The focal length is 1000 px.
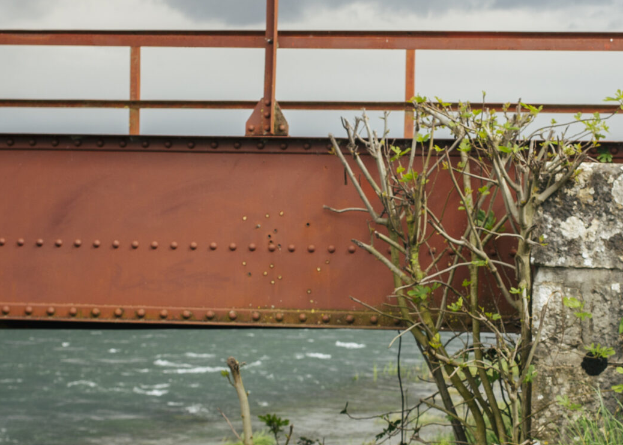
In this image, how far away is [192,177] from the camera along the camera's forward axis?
20.5 ft

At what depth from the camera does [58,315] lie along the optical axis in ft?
20.5

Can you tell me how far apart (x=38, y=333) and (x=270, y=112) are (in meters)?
29.8

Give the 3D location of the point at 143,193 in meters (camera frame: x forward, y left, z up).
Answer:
(6.30, 1.05, 0.18)

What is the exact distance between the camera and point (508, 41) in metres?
5.97

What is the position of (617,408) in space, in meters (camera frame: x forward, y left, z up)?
(5.64, -1.77, -1.07)

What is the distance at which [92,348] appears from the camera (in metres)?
30.3

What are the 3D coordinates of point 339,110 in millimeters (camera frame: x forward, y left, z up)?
(6052, -171, 670)

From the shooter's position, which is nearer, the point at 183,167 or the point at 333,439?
the point at 183,167

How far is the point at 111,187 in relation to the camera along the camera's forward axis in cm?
632

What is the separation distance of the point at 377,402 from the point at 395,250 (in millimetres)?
14184

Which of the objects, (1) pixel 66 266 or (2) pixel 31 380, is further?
(2) pixel 31 380

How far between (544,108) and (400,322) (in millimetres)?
1539

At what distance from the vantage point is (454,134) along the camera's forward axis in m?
6.04

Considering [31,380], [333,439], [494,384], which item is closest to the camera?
[494,384]

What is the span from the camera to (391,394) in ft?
67.0

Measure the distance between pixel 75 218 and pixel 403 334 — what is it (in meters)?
2.18

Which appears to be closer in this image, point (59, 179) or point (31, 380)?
point (59, 179)

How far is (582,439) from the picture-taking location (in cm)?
541

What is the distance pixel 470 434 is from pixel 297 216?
1.80 metres

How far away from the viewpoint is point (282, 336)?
110ft

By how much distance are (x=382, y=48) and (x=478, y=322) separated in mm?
1737

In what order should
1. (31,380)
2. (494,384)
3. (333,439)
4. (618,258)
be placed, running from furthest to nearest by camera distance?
(31,380) > (333,439) > (494,384) > (618,258)
